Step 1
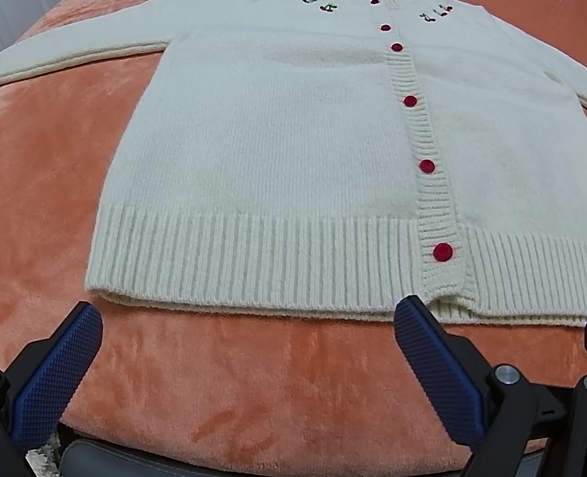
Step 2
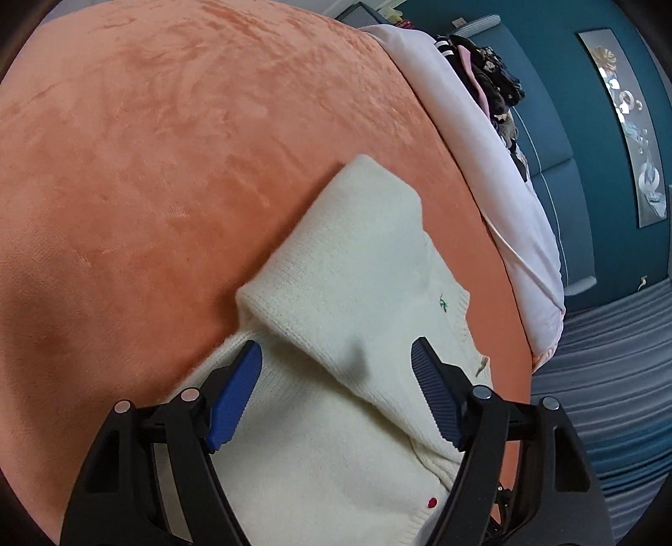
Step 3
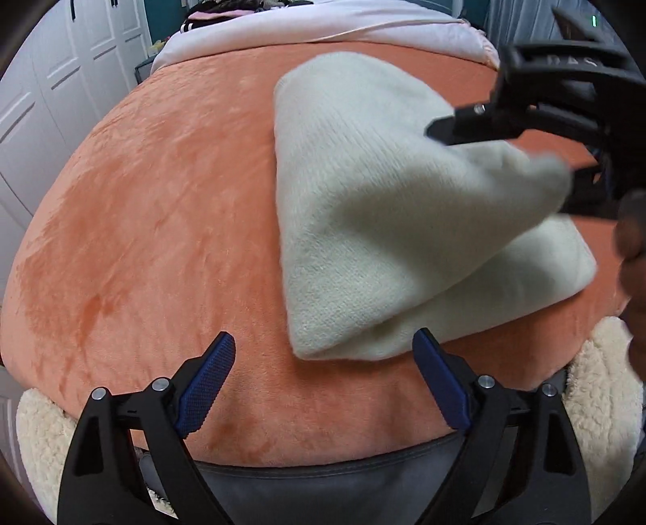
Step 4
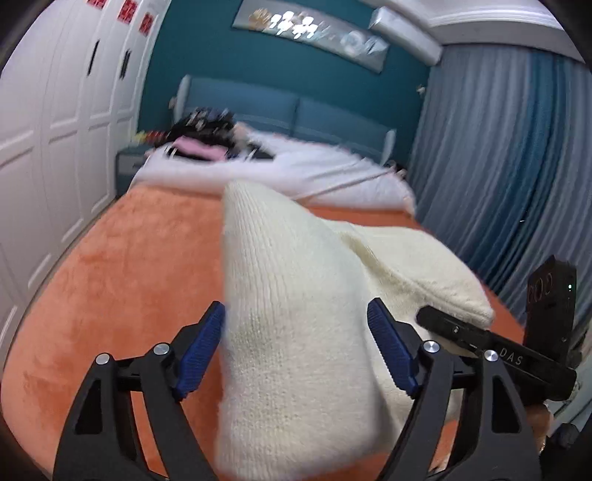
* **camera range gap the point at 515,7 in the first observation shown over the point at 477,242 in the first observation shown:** 295 mm.
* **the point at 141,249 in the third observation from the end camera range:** 91 mm.
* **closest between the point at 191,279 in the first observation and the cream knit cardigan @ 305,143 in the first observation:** The point at 191,279 in the first observation.
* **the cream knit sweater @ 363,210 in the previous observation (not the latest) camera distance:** 108 mm.
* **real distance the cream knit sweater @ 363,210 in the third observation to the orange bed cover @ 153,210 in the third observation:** 214 mm.
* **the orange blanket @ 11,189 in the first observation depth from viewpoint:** 237 mm.
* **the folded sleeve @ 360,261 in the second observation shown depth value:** 158 mm.
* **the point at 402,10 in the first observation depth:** 415 mm.
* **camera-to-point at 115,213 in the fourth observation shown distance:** 593 mm.
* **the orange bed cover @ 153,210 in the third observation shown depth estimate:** 204 mm.
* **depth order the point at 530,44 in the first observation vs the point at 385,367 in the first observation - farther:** The point at 530,44 in the first observation.
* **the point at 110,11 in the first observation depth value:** 429 mm.
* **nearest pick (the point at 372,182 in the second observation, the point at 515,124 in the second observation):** The point at 372,182 in the second observation.
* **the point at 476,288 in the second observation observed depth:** 415 mm.
